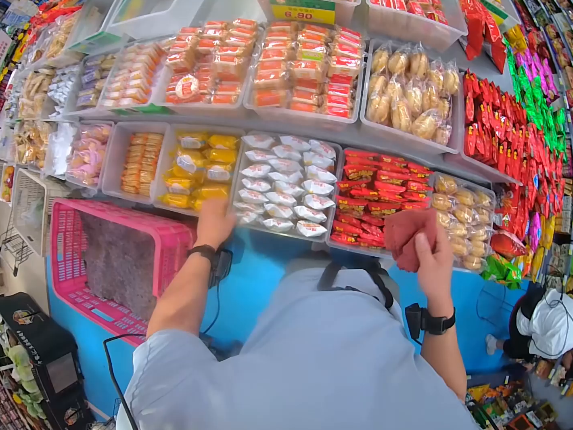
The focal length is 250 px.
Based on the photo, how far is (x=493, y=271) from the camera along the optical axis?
2.060 ft

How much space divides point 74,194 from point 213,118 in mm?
1062

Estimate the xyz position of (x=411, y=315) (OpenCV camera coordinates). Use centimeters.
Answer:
(23.7, 19.0, 40.0)

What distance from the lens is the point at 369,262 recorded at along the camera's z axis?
4.188 feet

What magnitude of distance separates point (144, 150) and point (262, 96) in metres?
0.616

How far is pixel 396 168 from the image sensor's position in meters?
0.669

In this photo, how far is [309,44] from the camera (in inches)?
21.67

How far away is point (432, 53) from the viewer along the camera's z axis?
55.3 centimetres

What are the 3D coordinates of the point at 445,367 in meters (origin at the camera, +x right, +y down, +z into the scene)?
(0.285, 0.272, 0.312)

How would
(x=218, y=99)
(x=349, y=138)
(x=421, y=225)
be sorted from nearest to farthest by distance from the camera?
(x=421, y=225) < (x=218, y=99) < (x=349, y=138)

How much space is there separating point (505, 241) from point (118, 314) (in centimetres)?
145.0

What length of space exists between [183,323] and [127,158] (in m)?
0.813

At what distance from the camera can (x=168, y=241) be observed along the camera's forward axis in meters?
0.649

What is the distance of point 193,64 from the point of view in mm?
622

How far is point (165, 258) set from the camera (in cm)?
64.0

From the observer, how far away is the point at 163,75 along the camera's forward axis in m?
0.626

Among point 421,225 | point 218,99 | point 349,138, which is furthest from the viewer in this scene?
point 349,138

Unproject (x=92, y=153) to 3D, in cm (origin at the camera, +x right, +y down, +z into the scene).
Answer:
(-81.3, -26.0, 78.4)

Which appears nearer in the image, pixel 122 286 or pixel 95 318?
pixel 95 318

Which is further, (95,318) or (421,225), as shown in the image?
(95,318)

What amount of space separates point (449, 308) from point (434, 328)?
0.151ft

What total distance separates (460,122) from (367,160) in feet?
1.036

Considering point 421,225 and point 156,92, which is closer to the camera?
point 421,225
